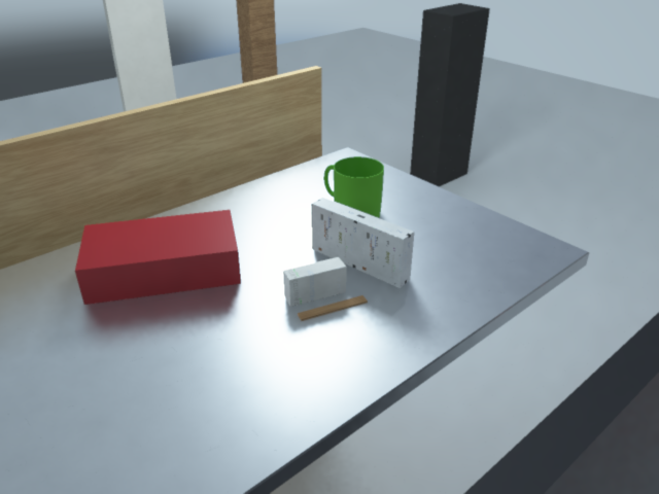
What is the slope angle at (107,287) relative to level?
90°.

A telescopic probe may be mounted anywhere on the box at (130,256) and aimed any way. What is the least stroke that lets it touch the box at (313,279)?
7.8 centimetres.

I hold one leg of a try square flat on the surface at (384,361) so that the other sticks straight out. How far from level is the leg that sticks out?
90°.

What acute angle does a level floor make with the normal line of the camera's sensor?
32°.

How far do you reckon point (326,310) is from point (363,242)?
13.4 centimetres.

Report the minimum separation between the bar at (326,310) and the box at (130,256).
12.3 centimetres.

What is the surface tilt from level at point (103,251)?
0°.

